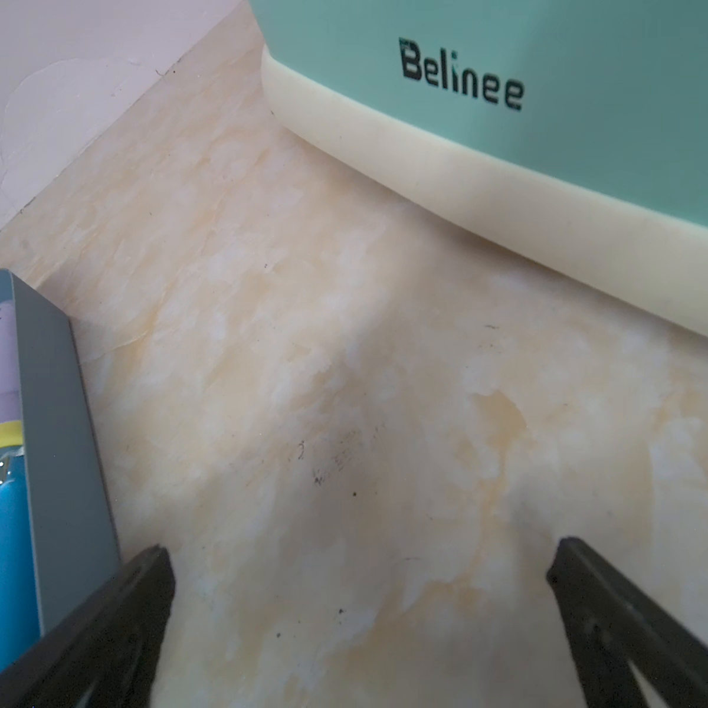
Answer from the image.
Along the tool's pointing axis, how far past the tip is the mint toaster at pixel <671, 122>? -> around 1.5 inches
What's the planar correction from the current tool axis to the mint toaster at pixel <671, 122>? -> 2.7 inches right; 3.5 inches up
